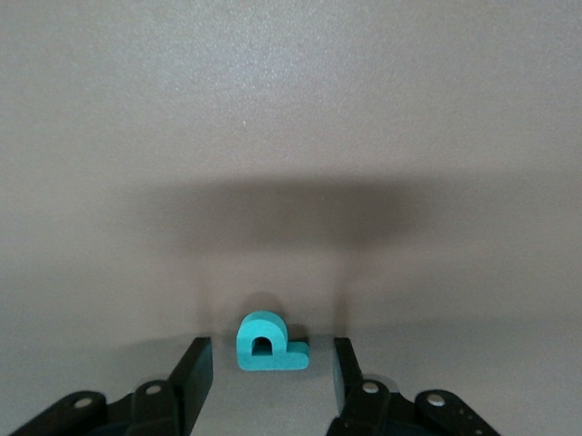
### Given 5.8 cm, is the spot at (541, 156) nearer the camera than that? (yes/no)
no

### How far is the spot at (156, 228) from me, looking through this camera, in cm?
14.4 cm

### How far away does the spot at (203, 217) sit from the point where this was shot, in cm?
14.3 cm

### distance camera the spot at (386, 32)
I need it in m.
0.126 m

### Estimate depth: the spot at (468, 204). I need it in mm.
142 mm

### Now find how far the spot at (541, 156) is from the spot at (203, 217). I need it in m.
0.136 m

